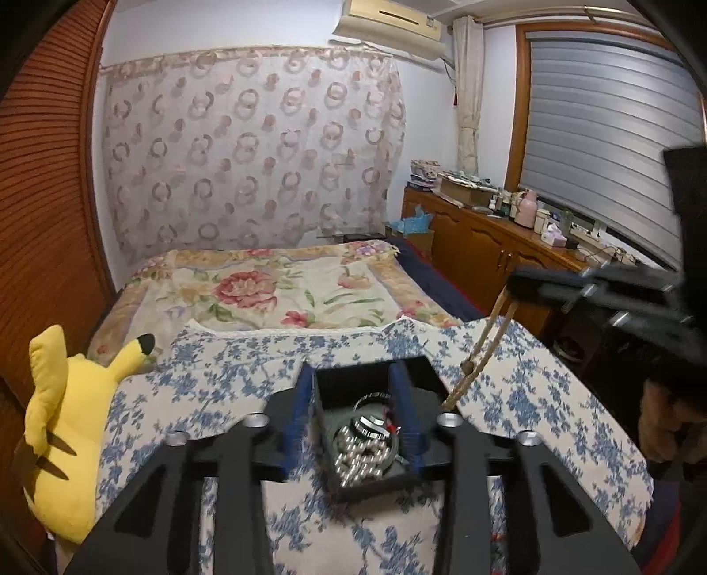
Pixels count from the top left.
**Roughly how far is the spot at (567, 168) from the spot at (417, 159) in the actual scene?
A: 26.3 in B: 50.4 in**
B: 50.4 in

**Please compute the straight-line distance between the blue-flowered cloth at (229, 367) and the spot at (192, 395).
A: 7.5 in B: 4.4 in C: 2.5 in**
C: 2.5 in

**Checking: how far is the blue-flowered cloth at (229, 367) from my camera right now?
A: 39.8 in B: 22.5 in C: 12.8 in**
C: 12.8 in

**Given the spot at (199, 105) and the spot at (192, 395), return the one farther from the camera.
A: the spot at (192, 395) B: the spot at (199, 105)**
B: the spot at (199, 105)

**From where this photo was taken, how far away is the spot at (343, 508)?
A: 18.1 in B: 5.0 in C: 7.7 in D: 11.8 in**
C: 7.7 in

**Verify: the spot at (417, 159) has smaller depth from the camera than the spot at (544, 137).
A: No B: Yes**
A: No

